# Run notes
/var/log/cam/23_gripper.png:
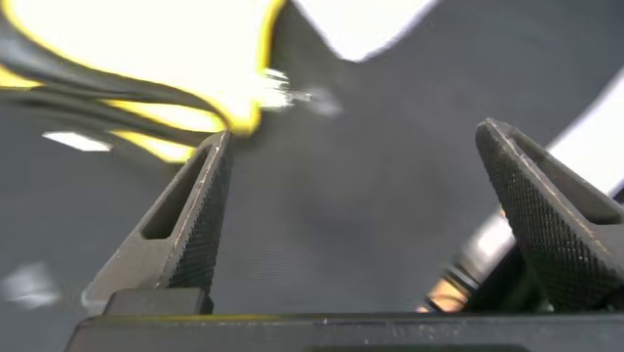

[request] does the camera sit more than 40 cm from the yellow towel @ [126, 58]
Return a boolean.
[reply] False
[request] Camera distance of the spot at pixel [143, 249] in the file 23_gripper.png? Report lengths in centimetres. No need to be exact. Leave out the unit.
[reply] 7
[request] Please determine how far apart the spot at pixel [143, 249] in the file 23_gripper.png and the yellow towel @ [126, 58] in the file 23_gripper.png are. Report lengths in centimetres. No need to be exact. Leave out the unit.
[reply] 15
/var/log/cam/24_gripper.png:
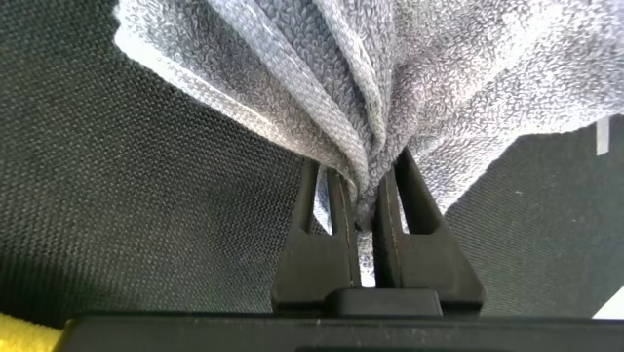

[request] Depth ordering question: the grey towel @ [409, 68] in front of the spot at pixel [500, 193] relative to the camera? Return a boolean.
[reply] True
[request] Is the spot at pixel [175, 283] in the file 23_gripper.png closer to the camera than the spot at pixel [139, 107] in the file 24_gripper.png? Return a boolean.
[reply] True
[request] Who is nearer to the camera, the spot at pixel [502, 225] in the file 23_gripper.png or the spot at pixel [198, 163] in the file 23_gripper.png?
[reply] spot at pixel [198, 163] in the file 23_gripper.png
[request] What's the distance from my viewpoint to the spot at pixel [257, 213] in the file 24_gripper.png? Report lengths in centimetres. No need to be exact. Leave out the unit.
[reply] 11
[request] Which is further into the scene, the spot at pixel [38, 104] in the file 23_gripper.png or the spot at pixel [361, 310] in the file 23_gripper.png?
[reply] spot at pixel [361, 310] in the file 23_gripper.png
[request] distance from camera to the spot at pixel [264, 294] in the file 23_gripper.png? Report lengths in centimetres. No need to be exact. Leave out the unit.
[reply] 23
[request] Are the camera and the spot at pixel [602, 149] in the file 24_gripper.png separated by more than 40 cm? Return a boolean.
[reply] False
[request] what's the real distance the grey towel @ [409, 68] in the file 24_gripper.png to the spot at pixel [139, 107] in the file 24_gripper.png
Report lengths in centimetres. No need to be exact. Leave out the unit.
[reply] 9
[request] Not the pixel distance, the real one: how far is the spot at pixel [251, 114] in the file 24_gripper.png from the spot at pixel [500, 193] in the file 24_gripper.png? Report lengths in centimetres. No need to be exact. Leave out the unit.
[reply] 14
